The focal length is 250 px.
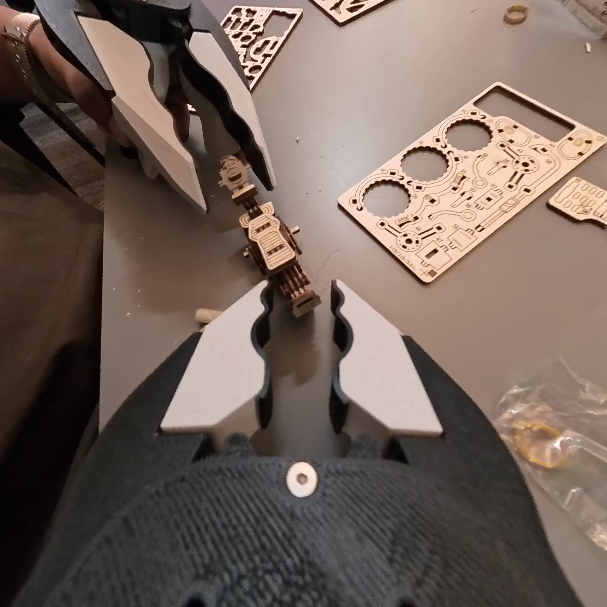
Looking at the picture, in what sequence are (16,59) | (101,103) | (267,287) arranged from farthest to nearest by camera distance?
(16,59) → (101,103) → (267,287)

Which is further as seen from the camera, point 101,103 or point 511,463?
point 101,103

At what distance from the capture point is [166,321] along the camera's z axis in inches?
7.13

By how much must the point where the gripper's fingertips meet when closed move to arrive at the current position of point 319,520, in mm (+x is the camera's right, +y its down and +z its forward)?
(3, 52, -108)

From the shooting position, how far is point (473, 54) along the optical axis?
0.728 ft

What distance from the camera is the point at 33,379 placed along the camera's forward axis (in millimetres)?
160

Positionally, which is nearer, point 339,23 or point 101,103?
point 101,103

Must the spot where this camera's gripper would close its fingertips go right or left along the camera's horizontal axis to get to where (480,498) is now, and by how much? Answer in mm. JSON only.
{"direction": "right", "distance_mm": 35}

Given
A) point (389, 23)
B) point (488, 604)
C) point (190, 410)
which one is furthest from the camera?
point (389, 23)

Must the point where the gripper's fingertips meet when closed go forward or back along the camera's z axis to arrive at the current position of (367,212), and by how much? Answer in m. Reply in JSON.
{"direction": "forward", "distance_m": 0.030}

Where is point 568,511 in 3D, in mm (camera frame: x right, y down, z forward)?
(122, 96, 117)

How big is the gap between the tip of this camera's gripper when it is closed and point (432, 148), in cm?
14.8

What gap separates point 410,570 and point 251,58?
376mm

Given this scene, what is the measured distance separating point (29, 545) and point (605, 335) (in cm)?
36.0

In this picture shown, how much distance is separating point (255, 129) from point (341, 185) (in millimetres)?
72

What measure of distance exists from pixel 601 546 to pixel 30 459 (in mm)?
299

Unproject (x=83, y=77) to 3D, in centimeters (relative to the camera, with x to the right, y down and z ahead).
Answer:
(-14.2, -14.6, 16.4)

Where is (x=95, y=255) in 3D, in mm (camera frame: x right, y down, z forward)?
(-175, -41, 214)

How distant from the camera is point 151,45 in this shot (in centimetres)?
15.9

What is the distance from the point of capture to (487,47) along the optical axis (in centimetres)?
22.2

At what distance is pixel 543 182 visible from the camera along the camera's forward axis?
170 mm

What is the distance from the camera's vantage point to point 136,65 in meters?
0.132

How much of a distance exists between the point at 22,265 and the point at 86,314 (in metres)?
0.051

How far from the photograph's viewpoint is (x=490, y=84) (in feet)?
0.684

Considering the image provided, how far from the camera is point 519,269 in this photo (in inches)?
6.19

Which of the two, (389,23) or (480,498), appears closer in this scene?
(480,498)
